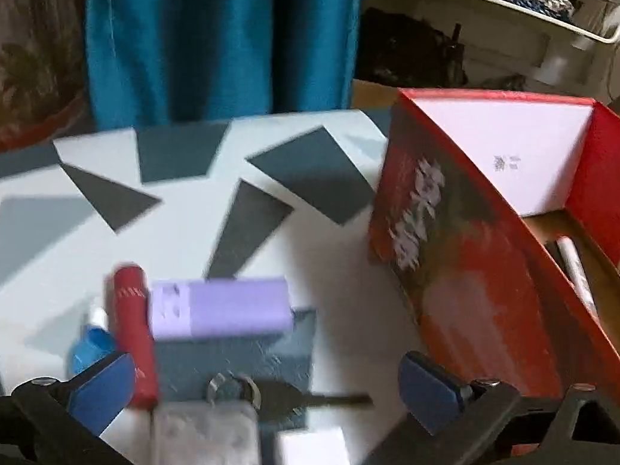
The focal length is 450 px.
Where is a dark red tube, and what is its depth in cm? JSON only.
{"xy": [132, 332], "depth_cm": 24.8}
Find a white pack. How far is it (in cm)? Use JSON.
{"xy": [206, 441], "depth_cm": 20.4}
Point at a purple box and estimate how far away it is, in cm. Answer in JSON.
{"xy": [222, 308], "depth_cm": 26.2}
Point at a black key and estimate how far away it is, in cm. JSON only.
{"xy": [290, 400], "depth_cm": 24.2}
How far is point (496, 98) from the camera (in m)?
0.271
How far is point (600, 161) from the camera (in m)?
0.303
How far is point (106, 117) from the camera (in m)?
0.441
